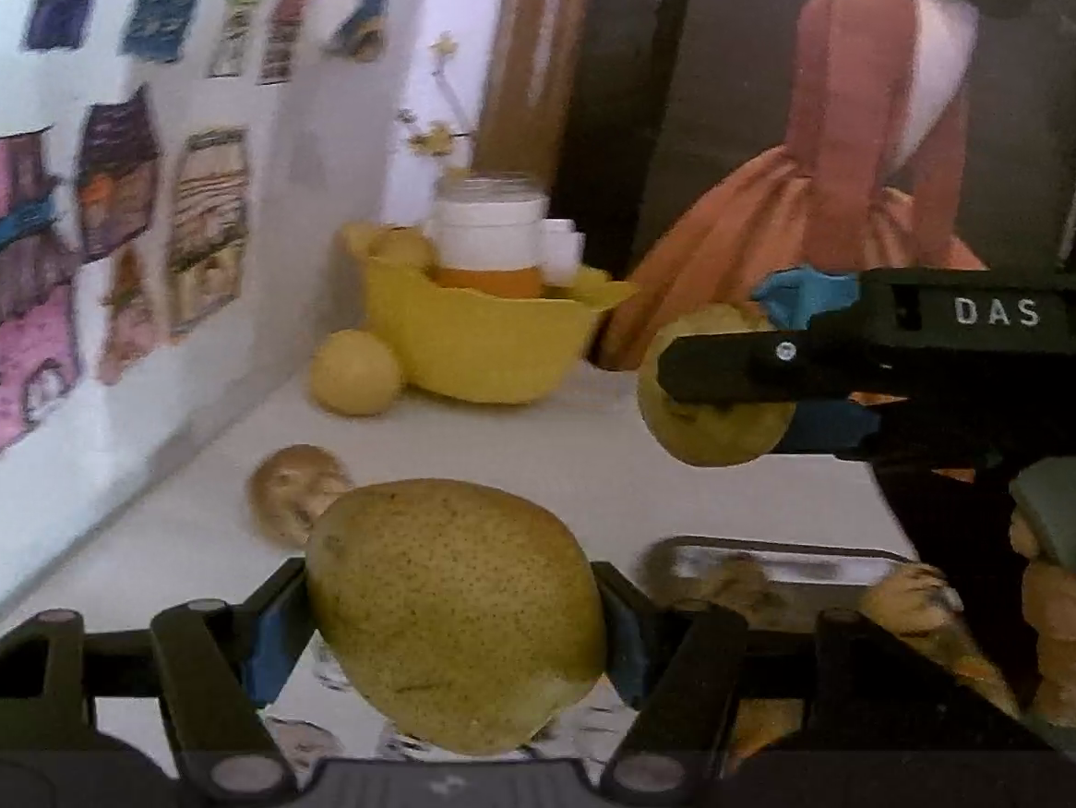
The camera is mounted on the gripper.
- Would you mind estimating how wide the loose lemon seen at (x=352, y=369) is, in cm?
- 6.2 cm.
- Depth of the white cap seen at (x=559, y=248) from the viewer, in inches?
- 20.9 in.
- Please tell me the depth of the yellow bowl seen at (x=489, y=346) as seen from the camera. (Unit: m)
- 0.456 m.
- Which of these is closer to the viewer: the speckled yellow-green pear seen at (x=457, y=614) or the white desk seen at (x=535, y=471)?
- The speckled yellow-green pear.
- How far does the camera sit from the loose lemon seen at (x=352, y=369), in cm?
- 43.8 cm.
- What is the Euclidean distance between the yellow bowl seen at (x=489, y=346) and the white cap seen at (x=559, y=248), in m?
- 0.129 m.
